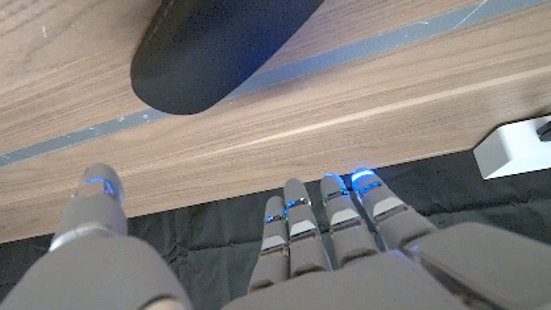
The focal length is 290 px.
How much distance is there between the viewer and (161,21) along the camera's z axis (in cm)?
16.9

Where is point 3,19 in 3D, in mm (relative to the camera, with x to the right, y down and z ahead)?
(-164, -76, 165)

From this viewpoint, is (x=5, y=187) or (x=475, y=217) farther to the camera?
(x=475, y=217)

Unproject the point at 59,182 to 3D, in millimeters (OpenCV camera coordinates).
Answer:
(-289, 32, 352)

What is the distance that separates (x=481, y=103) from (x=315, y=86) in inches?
7.94

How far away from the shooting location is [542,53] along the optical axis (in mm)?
303

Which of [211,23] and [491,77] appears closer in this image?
[211,23]

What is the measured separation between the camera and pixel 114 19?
18.2 cm

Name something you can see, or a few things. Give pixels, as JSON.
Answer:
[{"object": "glasses case", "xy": [236, 20]}]

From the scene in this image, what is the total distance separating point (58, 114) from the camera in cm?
24.3

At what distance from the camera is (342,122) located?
0.343m

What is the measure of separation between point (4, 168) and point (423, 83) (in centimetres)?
45.8

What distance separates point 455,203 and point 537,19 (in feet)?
1.120

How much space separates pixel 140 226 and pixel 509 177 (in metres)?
0.686

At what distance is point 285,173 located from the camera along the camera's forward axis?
44.7 cm

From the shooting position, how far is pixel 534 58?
0.308m

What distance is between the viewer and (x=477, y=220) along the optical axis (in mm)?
529

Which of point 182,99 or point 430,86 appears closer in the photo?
point 182,99
